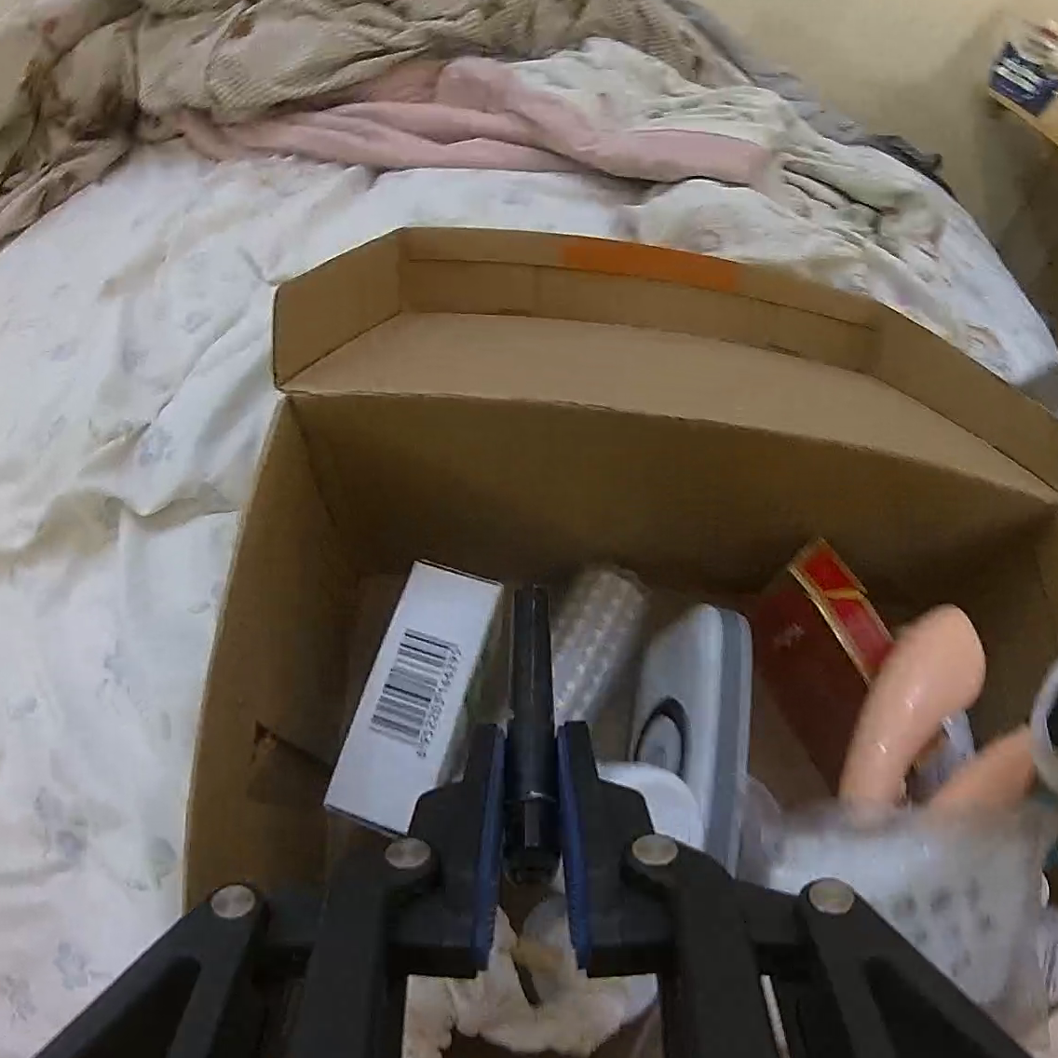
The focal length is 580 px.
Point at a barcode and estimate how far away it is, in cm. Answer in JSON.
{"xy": [410, 705], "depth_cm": 15.2}
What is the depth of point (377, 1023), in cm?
4.9
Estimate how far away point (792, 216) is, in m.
0.276
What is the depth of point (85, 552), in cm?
21.3
